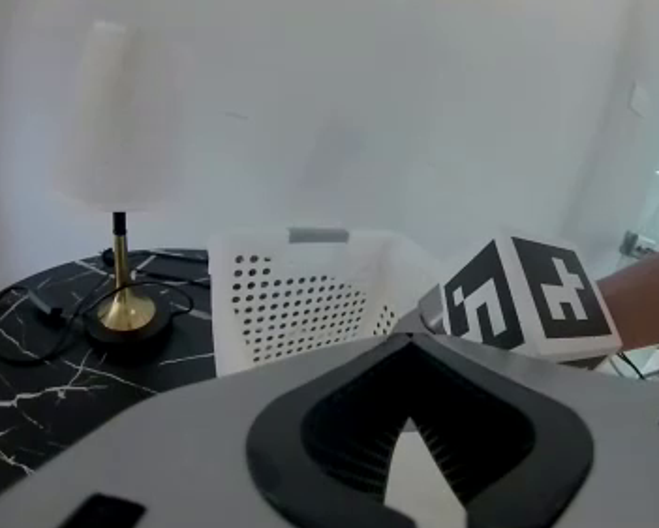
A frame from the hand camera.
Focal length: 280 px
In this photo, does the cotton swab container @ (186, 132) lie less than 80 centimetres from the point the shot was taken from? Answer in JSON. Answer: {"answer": null}
Let me know the depth of the basket @ (303, 305). Report lengths in centimeters. Answer in JSON. Answer: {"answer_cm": 37.6}
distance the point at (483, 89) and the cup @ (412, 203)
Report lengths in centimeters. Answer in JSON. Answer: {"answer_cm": null}
If I'm looking through this camera, how far away is the point at (254, 265), in centimeters? Answer in JSON. Answer: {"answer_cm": 31.8}
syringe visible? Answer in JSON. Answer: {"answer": false}
